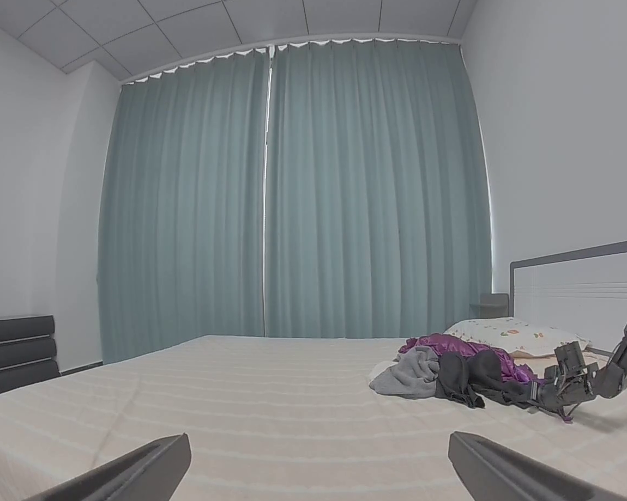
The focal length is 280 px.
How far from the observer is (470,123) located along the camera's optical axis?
6.710 ft

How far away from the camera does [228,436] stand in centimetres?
44.3

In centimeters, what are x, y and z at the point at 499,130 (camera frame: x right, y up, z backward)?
(128.2, 89.1, -173.9)

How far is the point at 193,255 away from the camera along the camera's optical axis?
212.3 centimetres

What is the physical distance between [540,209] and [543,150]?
0.33 m

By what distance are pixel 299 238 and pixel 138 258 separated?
1380mm

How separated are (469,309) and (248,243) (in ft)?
5.57

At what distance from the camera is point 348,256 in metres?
2.00

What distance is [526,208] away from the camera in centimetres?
145.4

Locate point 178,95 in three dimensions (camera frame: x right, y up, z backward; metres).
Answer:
(-1.249, 1.494, -2.404)

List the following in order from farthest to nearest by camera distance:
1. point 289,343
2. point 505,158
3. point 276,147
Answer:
1. point 276,147
2. point 505,158
3. point 289,343

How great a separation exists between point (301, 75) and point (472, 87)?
1.43 metres

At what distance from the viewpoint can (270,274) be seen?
2040mm

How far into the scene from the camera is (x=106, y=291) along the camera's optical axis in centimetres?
218.8

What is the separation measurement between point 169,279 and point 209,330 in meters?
0.53

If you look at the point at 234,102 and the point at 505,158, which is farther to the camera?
the point at 234,102

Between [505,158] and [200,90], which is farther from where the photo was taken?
[200,90]

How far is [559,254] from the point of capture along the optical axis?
1120 millimetres

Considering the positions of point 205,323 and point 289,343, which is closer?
point 289,343

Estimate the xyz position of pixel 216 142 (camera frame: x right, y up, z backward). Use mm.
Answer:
(-793, 908, -2254)

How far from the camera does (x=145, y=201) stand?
88.92 inches

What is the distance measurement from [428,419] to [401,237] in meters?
1.60

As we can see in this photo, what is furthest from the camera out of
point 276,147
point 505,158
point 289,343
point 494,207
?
point 276,147
